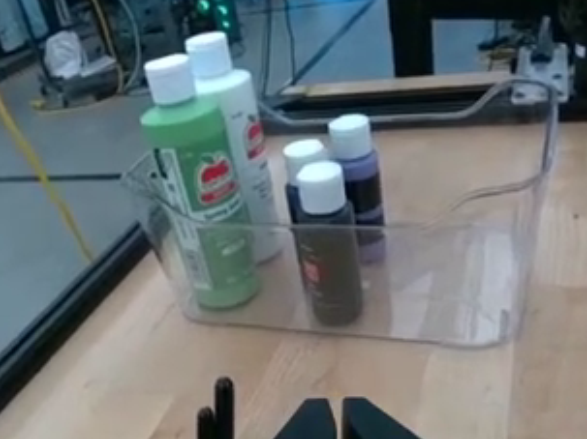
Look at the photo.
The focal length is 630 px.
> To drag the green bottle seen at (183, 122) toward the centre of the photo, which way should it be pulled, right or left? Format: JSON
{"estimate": "right"}
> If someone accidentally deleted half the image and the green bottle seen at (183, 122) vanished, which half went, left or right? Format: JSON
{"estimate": "left"}
